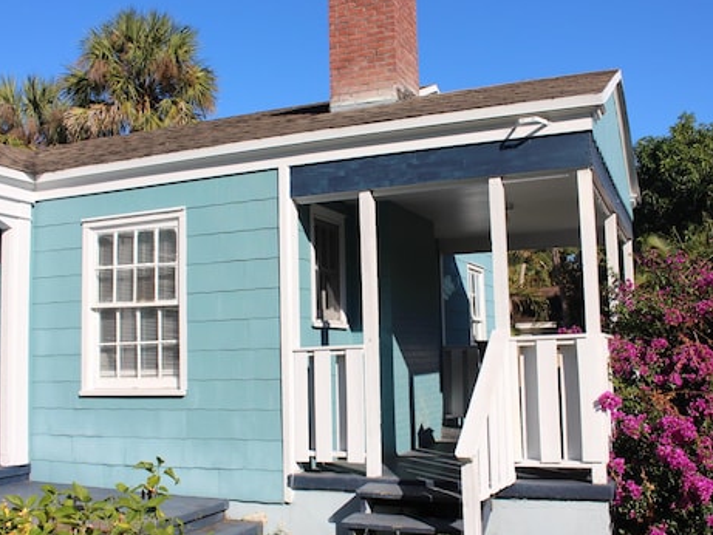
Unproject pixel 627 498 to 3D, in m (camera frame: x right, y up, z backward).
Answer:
(1.97, -1.68, -6.05)

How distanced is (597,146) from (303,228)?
2.66 meters

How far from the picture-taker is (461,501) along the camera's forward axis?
5.94 meters

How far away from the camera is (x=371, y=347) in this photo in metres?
6.75

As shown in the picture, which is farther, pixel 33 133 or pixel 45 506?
pixel 33 133

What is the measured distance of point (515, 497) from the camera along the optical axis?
6150mm

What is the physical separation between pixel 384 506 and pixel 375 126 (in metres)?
3.04

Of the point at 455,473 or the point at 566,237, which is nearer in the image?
the point at 455,473

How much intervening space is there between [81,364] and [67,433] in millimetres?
685

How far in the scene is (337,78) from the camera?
895 cm

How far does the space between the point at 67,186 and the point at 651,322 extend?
5.60 metres

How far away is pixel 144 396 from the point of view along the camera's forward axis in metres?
7.64

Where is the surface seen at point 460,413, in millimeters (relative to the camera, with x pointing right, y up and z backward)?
(1283, -1809, -10336)

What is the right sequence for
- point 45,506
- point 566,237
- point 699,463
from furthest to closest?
1. point 566,237
2. point 699,463
3. point 45,506

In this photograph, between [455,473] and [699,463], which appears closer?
[699,463]

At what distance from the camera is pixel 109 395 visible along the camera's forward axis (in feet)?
25.6

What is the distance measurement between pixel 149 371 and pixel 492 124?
3877mm

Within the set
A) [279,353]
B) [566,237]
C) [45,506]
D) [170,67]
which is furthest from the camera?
[170,67]

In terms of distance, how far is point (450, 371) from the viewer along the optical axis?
1040cm

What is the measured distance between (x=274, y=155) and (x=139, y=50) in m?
11.9

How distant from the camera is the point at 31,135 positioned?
18.6 metres

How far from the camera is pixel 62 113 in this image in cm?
1825

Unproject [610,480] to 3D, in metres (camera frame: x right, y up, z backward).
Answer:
(1.86, -1.56, -6.10)
